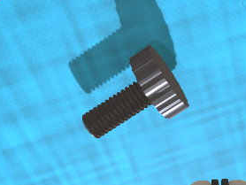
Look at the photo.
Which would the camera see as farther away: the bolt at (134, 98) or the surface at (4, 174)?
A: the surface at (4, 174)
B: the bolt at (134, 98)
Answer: A
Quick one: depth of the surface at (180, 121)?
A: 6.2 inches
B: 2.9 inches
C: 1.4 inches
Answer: A
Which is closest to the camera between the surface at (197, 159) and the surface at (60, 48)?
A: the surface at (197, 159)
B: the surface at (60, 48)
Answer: B
